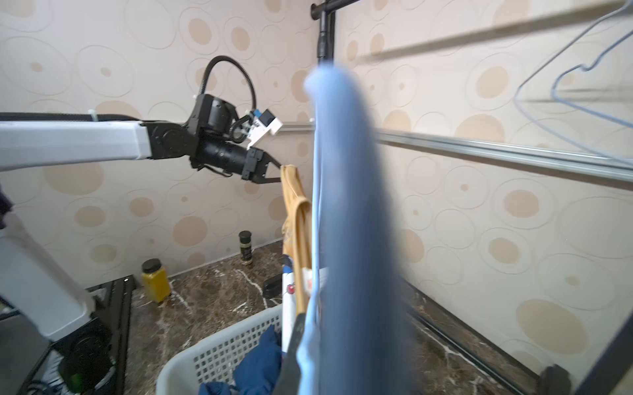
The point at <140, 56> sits 55.8 centimetres from the camera.
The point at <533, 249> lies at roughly 47.0 centimetres from the camera.
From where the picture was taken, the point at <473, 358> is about 48.2 centimetres away.
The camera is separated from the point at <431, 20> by 54.4 centimetres.
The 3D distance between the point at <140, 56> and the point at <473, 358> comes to 103.1 centimetres.
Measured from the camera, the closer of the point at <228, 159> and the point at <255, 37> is the point at <228, 159>.
